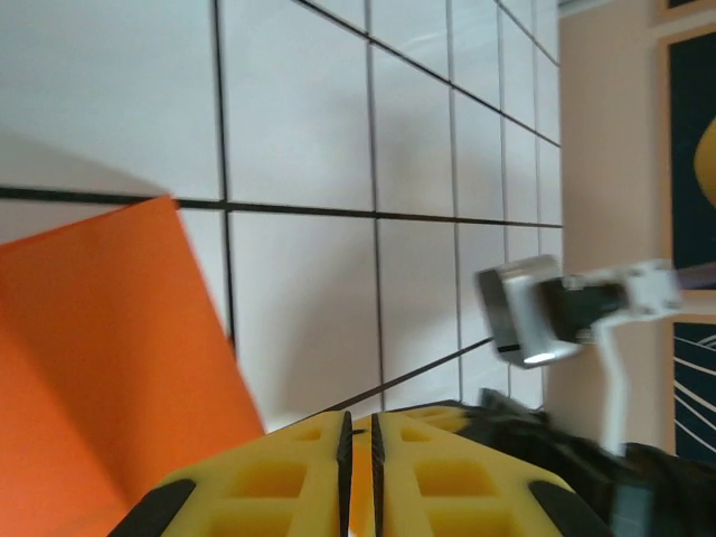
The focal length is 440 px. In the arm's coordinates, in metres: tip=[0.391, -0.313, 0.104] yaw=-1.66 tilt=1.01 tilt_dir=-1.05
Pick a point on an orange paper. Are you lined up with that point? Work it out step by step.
Orange paper: pixel (101, 369)
Where the gripper would land if lowered straight down: (145, 377)
Offset right in the image ≈ -0.014 m
Offset up in the image ≈ 0.005 m
Image right, in the arm's axes = (cos(yaw), sin(yaw)) = (cos(-1.66), sin(-1.66)) = (-0.089, -0.996)
Image up, in the arm's axes = (-sin(yaw), cos(yaw)) = (0.996, -0.089)
Move = offset right × image right + offset up × image up = -0.014 × (-0.089, -0.996) + 0.005 × (0.996, -0.089) = (0.006, 0.013) m
Target = tip + move = (0.391, -0.313) + (0.006, 0.013) = (0.397, -0.300) m
Length of the move = √(0.006² + 0.013²) = 0.014 m
Lined up (within 0.02 m)? 0.014 < 0.02, so yes
